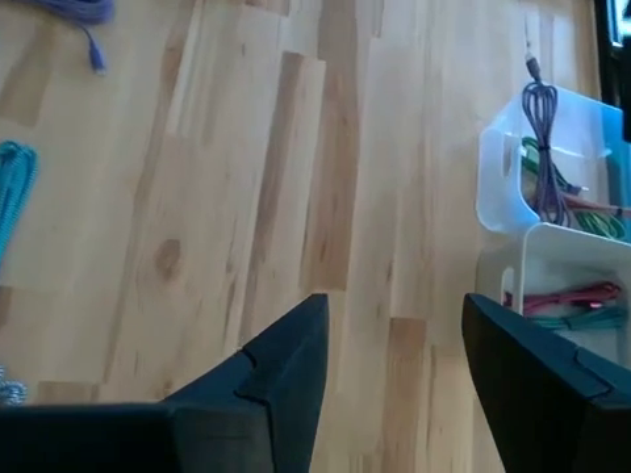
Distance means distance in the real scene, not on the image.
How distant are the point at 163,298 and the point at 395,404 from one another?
0.715 feet

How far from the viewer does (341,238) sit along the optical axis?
0.40m

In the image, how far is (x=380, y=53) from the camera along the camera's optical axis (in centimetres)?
45.6

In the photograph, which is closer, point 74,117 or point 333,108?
point 74,117

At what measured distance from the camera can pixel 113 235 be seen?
360 millimetres

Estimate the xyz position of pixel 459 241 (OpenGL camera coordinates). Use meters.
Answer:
(0.149, -0.005, -0.425)

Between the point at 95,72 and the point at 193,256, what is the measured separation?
0.597 ft

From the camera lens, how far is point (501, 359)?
0.258 ft

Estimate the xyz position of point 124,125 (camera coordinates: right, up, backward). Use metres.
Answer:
(-0.162, 0.095, -0.382)

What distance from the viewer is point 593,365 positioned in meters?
0.06

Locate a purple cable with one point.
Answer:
[540,118]

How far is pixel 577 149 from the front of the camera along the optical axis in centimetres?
48.5

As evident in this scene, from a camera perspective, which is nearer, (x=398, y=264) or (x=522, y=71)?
(x=398, y=264)

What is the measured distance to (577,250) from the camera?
0.39 metres

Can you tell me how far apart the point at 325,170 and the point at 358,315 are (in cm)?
14.2

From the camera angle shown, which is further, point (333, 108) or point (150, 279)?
point (333, 108)

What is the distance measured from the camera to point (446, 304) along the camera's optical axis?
0.41 metres

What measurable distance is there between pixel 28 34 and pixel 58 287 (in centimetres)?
21.6
